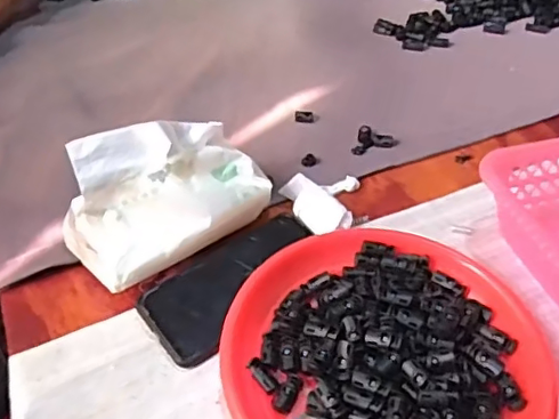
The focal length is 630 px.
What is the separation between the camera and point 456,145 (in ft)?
2.162

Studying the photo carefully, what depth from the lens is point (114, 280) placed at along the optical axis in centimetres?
50.0

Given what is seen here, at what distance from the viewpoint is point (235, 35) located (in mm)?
822

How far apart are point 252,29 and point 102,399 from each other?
1.764 feet

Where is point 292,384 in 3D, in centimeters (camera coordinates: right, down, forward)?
(0.9, 12.4, 45.8)

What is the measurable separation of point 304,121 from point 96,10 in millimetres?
388

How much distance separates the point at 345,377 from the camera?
0.451 metres

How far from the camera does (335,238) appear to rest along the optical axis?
0.534 metres

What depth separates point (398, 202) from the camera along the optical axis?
1.986 feet

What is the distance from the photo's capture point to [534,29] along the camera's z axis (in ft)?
2.702

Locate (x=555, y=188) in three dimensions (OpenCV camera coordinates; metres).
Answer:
(0.242, -0.018, 0.560)

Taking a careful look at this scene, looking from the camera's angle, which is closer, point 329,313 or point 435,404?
point 435,404

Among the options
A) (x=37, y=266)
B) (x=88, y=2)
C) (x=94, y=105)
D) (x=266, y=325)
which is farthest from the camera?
(x=88, y=2)

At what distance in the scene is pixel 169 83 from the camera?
2.457 feet

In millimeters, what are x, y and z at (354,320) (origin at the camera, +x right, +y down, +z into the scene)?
(56, 82, 479)

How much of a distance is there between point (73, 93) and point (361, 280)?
0.413 metres

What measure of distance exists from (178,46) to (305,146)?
257mm

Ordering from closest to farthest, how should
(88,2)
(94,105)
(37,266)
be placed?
(37,266)
(94,105)
(88,2)

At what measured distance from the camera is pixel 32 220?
616 millimetres

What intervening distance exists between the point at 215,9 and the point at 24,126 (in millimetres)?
332

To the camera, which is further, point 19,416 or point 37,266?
point 37,266

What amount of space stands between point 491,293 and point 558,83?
355mm

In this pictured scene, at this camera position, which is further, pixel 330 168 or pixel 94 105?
pixel 94 105
